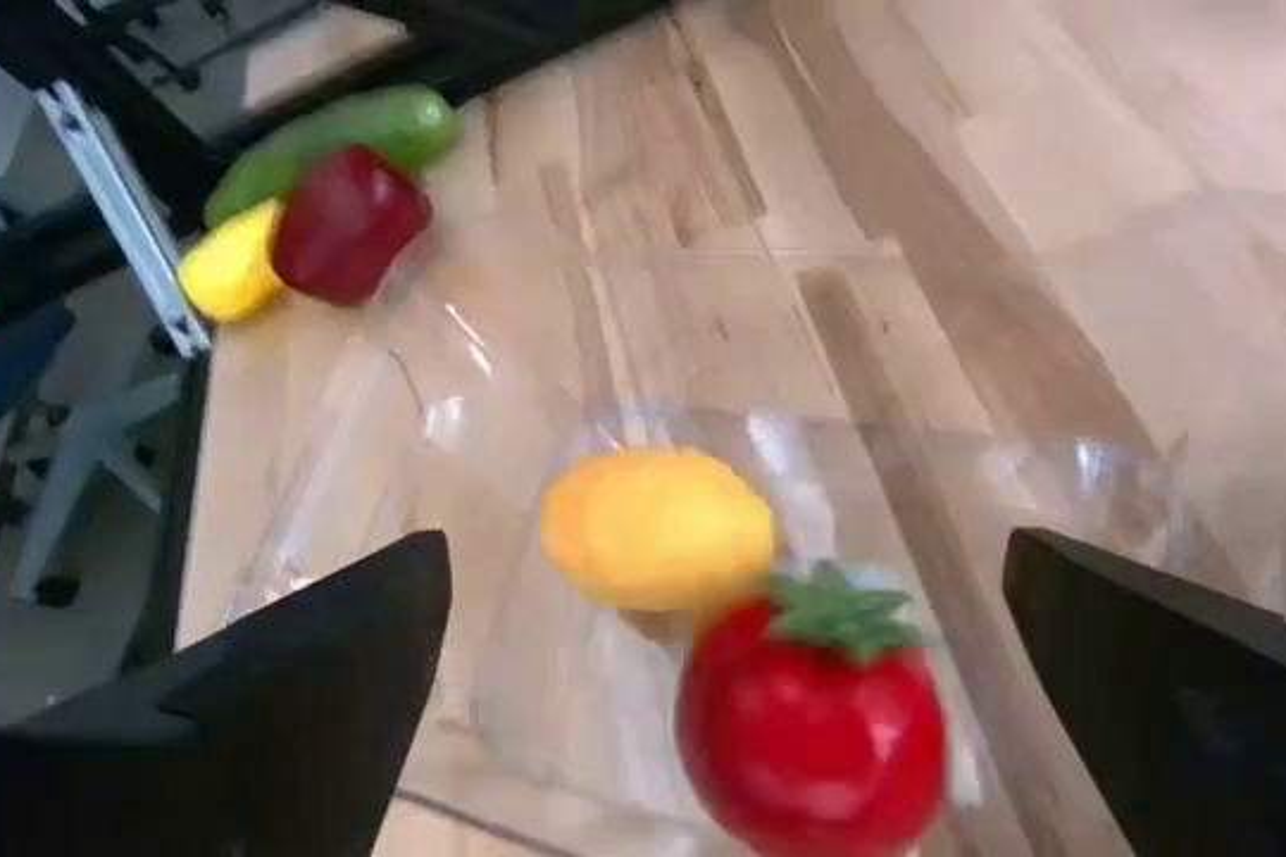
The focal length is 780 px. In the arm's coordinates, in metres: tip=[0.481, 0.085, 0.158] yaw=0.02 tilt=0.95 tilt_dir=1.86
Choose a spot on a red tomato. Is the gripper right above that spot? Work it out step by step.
Red tomato: at (810, 729)
Going straight down, the gripper lands at: (842, 696)
Gap right in the image ≈ -0.008 m
Gap up in the image ≈ -0.007 m
Image right, in the arm's axes = (cos(yaw), sin(yaw)) = (cos(0.02), sin(0.02)) = (1.000, 0.020)
Image up, in the arm's axes = (-sin(yaw), cos(yaw)) = (-0.020, 1.000)
Move = gap right × image right + gap up × image up = -0.008 × (1.000, 0.020) + (-0.007) × (-0.020, 1.000) = (-0.008, -0.007) m
Target = tip + move = (0.481, 0.085) + (-0.008, -0.007) = (0.473, 0.078) m
Length of the move = √((-0.008)² + (-0.007)²) = 0.011 m
Lined up (within 0.02 m)? 0.011 < 0.02, so yes
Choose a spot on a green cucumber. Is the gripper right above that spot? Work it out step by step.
Green cucumber: at (398, 120)
Going straight down, the gripper lands at: (842, 696)
Gap right in the image ≈ -0.217 m
Gap up in the image ≈ 0.338 m
Image right, in the arm's axes = (cos(yaw), sin(yaw)) = (cos(0.02), sin(0.02)) = (1.000, 0.020)
Image up, in the arm's axes = (-sin(yaw), cos(yaw)) = (-0.020, 1.000)
Move = gap right × image right + gap up × image up = -0.217 × (1.000, 0.020) + 0.338 × (-0.020, 1.000) = (-0.224, 0.334) m
Target = tip + move = (0.481, 0.085) + (-0.224, 0.334) = (0.257, 0.419) m
Length of the move = √((-0.224)² + 0.334²) = 0.402 m
Lined up (within 0.02 m)? 0.402 ≥ 0.02, so no
